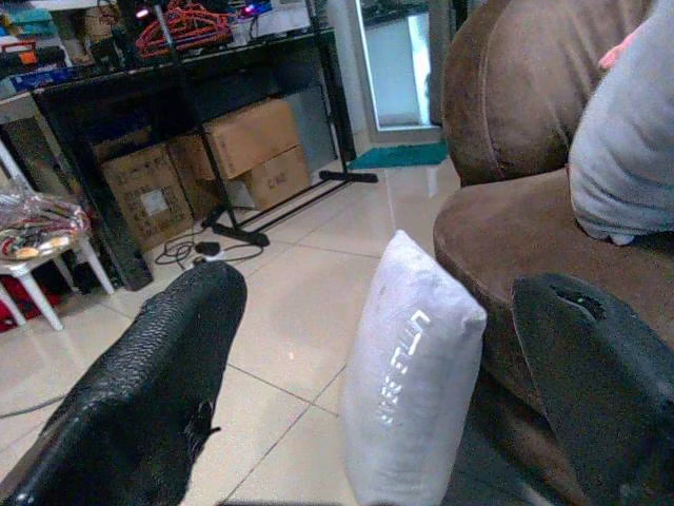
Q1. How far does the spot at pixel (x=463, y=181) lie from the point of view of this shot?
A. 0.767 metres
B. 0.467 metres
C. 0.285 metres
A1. A

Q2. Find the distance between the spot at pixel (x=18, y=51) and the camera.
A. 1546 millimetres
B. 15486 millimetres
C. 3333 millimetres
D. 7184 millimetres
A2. A

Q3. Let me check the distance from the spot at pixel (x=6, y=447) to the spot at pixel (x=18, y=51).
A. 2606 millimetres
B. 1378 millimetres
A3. B

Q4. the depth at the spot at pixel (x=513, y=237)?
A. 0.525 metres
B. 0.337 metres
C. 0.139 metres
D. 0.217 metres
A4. A

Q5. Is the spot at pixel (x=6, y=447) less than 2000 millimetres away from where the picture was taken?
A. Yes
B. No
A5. A

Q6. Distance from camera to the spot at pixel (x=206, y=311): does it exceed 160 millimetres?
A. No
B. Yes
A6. A

